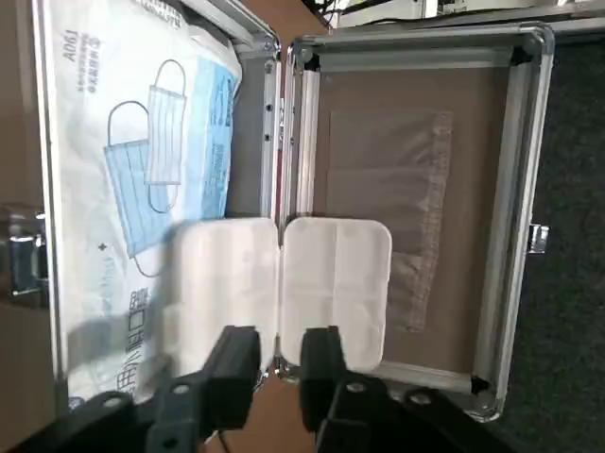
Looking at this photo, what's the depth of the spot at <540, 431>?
Somewhere near 66.9 centimeters.
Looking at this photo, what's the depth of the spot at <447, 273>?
Somewhere near 26.1 centimeters.
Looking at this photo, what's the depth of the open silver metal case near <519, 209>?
Somewhere near 22.3 centimeters.
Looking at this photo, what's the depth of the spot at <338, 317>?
Somewhere near 26.4 centimeters.
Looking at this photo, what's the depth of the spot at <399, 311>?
Somewhere near 27.6 centimeters.
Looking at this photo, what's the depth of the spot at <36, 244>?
Somewhere near 12.1 centimeters.
